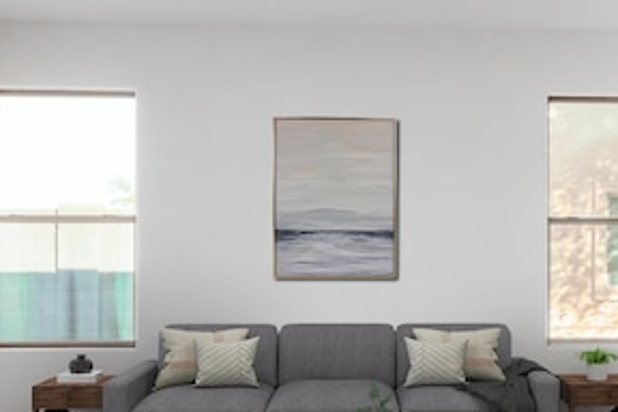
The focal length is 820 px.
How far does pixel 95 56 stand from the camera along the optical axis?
5.97 m

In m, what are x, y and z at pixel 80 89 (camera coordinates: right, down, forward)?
(-1.58, -0.80, 6.00)

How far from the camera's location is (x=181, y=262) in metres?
5.84

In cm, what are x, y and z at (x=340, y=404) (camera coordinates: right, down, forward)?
(19, 117, 474)

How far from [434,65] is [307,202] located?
1326mm

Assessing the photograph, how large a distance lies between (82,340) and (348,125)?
7.94 ft

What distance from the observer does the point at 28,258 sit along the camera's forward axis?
19.8 ft

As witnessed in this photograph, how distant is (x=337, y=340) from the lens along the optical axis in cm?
546

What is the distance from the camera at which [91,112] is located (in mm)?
6077

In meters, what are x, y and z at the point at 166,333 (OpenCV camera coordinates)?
(-0.93, 0.85, 5.43)

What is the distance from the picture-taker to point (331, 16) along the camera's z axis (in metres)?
5.61

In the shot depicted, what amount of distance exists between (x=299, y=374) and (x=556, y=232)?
213 cm

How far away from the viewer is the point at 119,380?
490 centimetres

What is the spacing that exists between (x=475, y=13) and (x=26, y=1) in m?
2.86

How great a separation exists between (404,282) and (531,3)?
2043mm

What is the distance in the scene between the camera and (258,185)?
5847 mm

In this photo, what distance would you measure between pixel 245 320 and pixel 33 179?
1.82 m

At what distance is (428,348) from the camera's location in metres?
5.18
